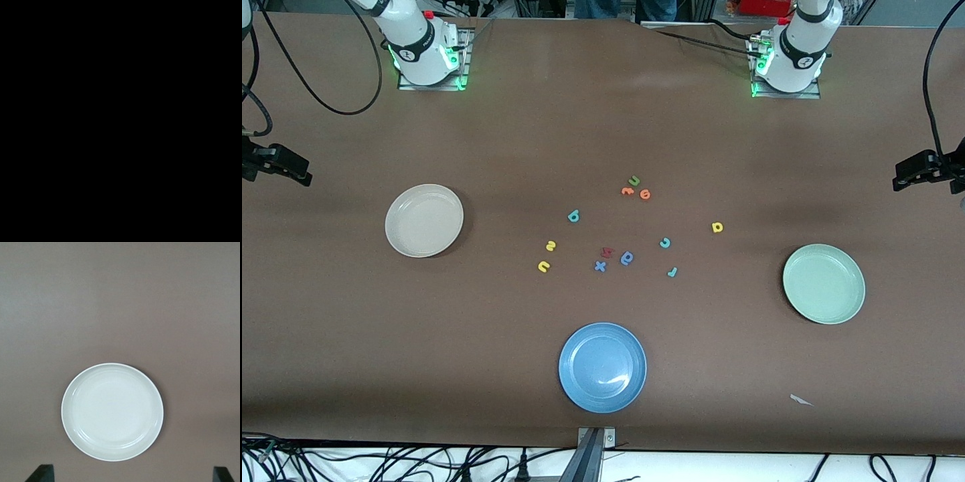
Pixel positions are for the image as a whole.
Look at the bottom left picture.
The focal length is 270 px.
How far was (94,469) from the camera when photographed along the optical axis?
56.8 cm

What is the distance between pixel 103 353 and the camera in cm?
53.9

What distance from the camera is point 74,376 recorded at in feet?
1.809

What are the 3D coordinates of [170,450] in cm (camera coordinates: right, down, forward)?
(10.4, 18.3, 54.2)

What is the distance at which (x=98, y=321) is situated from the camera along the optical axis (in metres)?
0.534

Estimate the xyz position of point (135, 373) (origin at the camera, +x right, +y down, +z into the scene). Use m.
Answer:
(0.031, 0.022, 0.520)

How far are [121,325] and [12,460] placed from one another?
0.361 metres

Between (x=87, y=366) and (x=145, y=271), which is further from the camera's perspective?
(x=87, y=366)

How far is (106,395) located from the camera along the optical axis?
54.2 cm

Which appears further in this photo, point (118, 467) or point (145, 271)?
point (118, 467)

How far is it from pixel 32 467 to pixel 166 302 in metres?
0.439

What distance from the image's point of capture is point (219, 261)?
49.3cm

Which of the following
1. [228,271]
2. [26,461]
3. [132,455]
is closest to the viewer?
[228,271]

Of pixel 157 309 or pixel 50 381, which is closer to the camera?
pixel 157 309

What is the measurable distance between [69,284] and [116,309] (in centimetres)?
10.0

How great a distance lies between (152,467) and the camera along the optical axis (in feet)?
1.809

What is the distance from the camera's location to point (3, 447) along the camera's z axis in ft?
1.925

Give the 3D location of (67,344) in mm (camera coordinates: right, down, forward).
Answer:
(-101, -34, 546)

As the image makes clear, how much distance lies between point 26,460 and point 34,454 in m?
0.022

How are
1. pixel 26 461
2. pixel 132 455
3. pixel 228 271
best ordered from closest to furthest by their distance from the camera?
pixel 228 271 < pixel 132 455 < pixel 26 461

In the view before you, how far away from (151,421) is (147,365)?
0.111 m

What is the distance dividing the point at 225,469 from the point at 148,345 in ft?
1.328

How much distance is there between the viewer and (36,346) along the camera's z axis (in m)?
0.554
